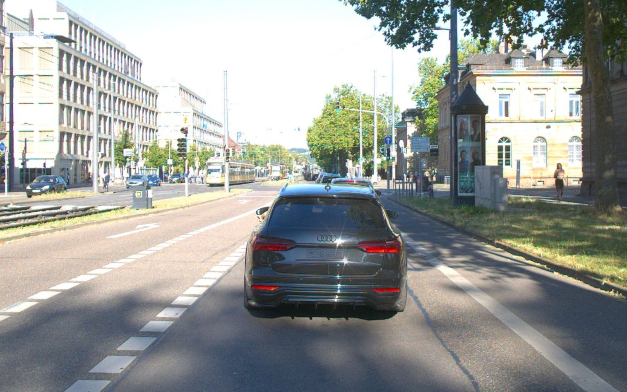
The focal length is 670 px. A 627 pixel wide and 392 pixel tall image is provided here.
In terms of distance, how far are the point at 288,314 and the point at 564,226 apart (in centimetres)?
1218

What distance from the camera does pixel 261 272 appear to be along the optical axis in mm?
6868

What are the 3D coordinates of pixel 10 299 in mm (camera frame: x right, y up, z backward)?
(-3615, -1179, -8124)

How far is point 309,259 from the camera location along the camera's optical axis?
272 inches

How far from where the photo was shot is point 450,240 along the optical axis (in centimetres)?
1680

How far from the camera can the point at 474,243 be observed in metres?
16.1

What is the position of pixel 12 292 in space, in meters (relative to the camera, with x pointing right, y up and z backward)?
(-3.84, -1.17, -8.70)

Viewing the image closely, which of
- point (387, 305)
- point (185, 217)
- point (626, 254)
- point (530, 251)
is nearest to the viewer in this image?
point (387, 305)

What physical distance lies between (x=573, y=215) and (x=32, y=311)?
16.1 meters

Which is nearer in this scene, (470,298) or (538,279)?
(470,298)

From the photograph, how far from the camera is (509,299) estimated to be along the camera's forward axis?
8.53 m

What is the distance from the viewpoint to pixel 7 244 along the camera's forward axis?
1437cm

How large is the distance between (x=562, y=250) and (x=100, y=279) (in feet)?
27.3

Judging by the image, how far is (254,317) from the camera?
6.86 metres

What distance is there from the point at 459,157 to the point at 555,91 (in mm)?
37612

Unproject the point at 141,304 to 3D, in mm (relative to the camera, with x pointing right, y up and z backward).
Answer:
(-2060, -1231, -8120)

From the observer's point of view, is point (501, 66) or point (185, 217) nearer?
point (185, 217)

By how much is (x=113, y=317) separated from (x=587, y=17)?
17.6m

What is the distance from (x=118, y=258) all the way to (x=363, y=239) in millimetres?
6773

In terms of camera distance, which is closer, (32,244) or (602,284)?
(602,284)

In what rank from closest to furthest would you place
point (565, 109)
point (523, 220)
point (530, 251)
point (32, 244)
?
1. point (530, 251)
2. point (32, 244)
3. point (523, 220)
4. point (565, 109)

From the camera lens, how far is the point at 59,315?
7.50 m

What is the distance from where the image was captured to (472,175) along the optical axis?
2919 centimetres
